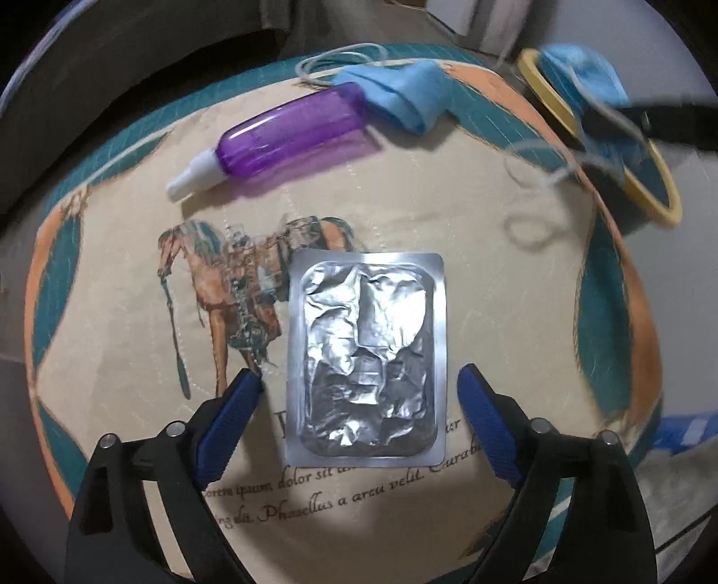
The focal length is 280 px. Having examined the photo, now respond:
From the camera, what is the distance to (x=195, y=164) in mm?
120

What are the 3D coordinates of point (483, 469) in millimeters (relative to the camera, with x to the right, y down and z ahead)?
(58, 81, 102)

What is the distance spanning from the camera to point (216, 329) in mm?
120

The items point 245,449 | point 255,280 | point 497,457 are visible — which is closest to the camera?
point 497,457

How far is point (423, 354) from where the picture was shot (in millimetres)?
115

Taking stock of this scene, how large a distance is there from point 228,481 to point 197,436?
0.187 feet

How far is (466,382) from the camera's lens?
0.104 metres

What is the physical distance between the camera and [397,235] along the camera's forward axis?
13.4cm

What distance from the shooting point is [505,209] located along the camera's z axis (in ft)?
0.449

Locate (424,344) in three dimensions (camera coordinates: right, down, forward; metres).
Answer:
(0.028, 0.020, 0.116)

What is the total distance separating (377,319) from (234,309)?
68 mm

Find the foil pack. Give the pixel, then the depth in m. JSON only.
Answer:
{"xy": [366, 360], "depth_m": 0.114}

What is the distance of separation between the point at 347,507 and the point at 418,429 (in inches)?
1.93

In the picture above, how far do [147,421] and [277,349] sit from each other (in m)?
0.088

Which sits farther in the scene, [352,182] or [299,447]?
[352,182]

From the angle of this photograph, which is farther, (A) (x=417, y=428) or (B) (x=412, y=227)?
(B) (x=412, y=227)

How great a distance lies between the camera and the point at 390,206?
0.138 metres

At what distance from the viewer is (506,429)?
6.8cm
